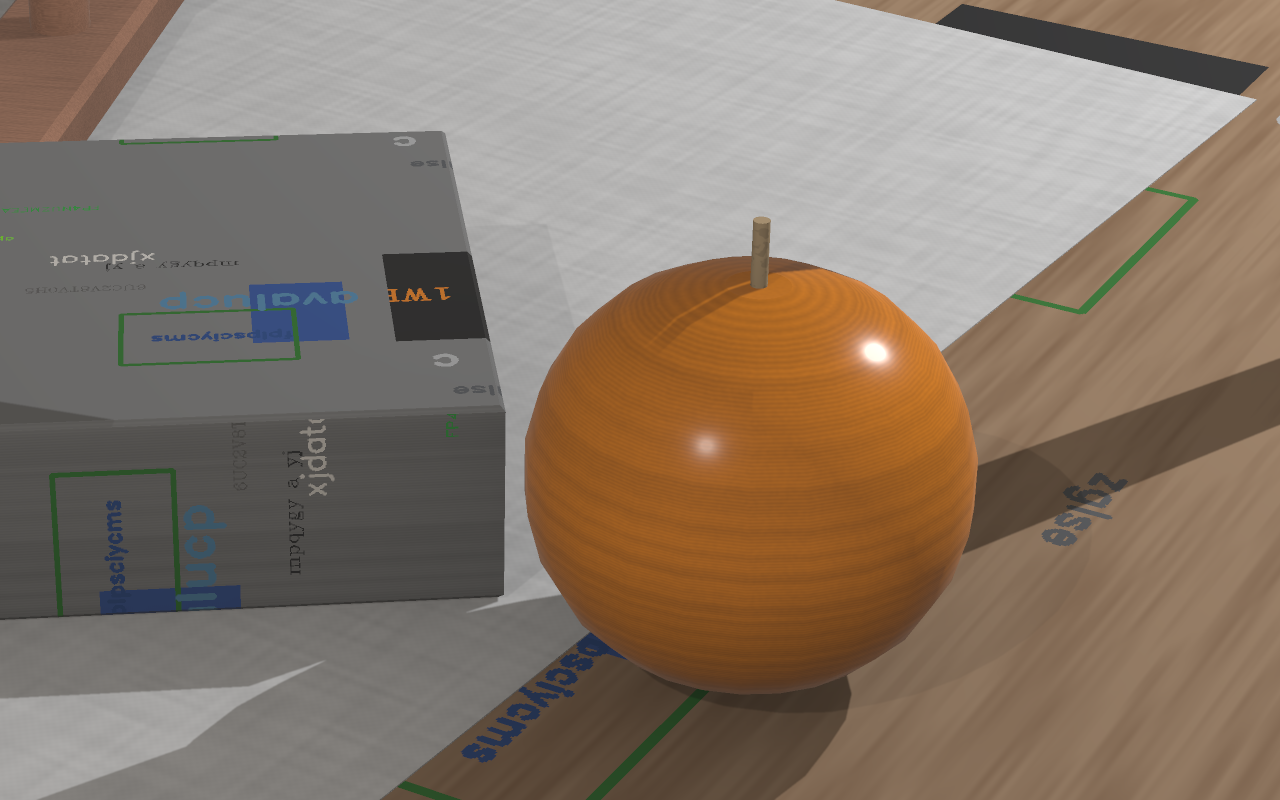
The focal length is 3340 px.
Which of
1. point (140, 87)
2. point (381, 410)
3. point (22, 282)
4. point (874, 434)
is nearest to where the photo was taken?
point (874, 434)

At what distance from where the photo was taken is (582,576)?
47.4 cm

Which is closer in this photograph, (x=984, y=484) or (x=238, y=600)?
(x=238, y=600)

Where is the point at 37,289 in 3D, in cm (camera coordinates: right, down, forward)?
(-9.6, -1.8, 53.4)

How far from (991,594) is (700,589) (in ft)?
0.250

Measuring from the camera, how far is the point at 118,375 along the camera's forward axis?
50.8 centimetres

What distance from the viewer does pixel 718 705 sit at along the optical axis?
1.617ft

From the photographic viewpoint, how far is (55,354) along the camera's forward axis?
514mm

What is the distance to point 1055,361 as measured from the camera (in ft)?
1.960

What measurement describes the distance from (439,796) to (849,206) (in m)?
0.219

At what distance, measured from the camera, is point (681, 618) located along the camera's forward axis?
46.7cm

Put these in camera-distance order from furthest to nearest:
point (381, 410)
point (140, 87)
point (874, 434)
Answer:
point (140, 87) > point (381, 410) > point (874, 434)

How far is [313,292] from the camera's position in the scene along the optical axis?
0.536m

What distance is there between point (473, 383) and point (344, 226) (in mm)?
62

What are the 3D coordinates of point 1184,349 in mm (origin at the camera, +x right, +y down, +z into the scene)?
(98, -9, 603)

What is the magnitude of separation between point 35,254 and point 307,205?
48 mm

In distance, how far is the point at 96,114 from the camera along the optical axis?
67.5 centimetres

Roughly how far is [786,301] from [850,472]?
28mm

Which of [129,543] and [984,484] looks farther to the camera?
[984,484]

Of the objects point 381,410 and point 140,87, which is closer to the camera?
point 381,410

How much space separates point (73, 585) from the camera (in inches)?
19.94

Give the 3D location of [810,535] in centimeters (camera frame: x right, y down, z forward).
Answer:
(2.4, 1.9, 46.0)

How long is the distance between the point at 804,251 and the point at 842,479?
0.179 meters
